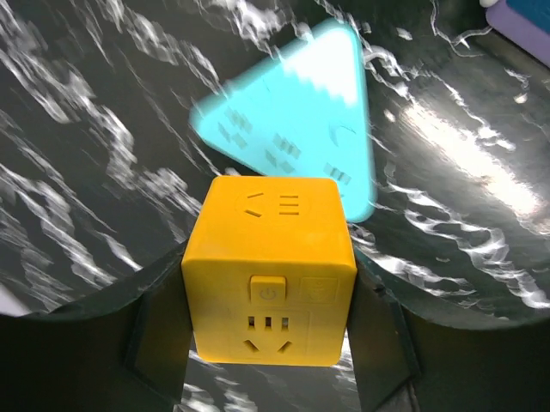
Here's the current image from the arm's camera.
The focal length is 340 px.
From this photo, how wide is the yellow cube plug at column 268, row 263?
About 5.8 centimeters.

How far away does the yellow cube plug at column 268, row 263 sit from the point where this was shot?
Close to 10.8 centimeters.

